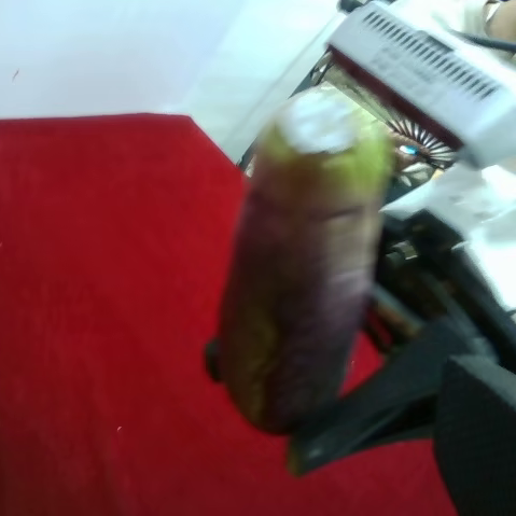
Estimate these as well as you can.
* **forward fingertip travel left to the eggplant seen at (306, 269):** 0.042 meters
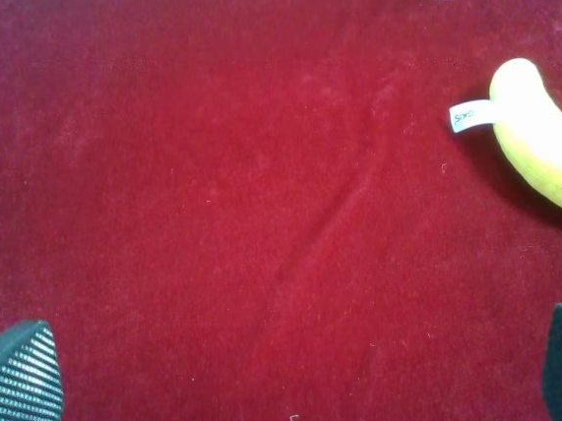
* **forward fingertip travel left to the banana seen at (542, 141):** 0.312 meters
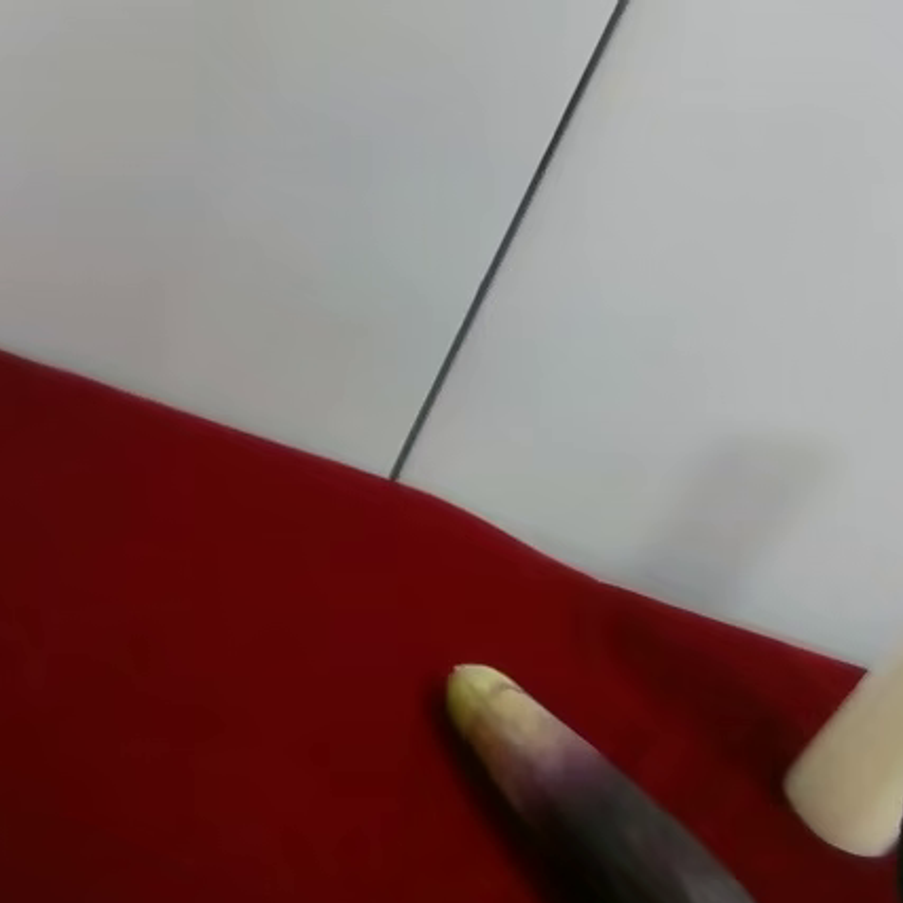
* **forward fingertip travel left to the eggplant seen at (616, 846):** 0.257 meters
